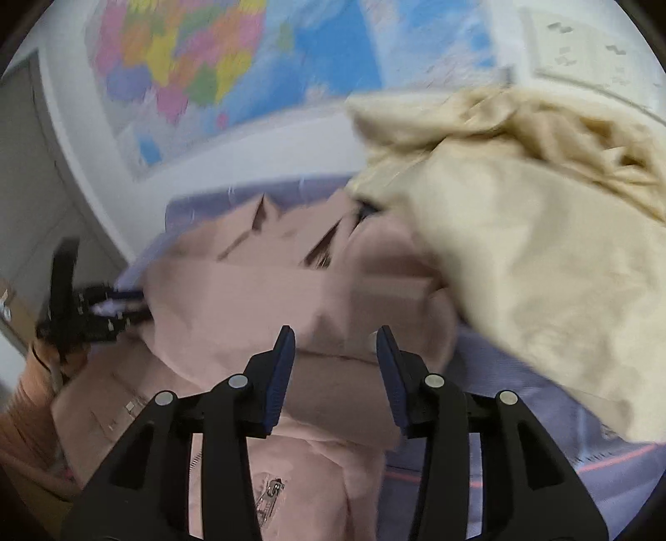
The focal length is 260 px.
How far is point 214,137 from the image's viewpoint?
392 millimetres

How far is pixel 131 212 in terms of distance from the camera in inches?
31.38

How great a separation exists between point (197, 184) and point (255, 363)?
0.559m

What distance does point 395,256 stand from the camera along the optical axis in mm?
199

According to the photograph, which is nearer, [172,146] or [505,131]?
[505,131]

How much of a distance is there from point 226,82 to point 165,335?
38.1 cm

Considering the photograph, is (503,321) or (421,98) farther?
(421,98)

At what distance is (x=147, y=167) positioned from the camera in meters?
0.537

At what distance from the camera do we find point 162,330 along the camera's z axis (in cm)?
26.9

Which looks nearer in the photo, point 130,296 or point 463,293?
point 463,293

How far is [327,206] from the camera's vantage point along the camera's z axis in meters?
0.317

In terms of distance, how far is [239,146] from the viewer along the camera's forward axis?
15.32 inches

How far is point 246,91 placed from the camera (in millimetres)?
302

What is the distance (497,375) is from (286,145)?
0.394m

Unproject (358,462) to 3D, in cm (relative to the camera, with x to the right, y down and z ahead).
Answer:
(1.5, 12.1, 13.3)

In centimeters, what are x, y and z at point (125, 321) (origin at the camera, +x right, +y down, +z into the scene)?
(-30.7, 6.8, 28.4)

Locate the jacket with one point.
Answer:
(258,300)

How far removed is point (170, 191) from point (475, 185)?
709mm
